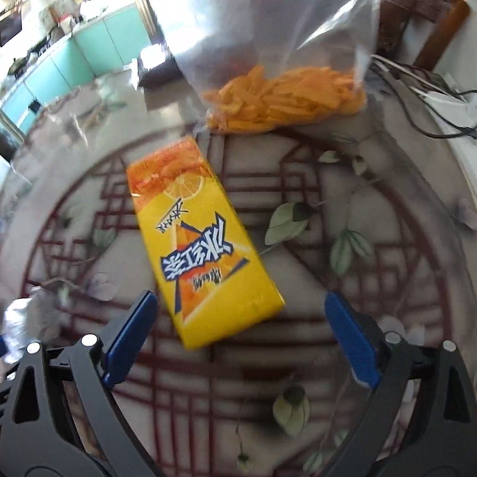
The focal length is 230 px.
Would you say the yellow packet near column 217, row 288 is wider than 4 inches?
Nope.
In this picture, how far from the camera is the yellow packet near column 217, row 288 in inches? Answer in a sentence.
In camera coordinates, the yellow packet near column 217, row 288 has a depth of 4.4 inches.
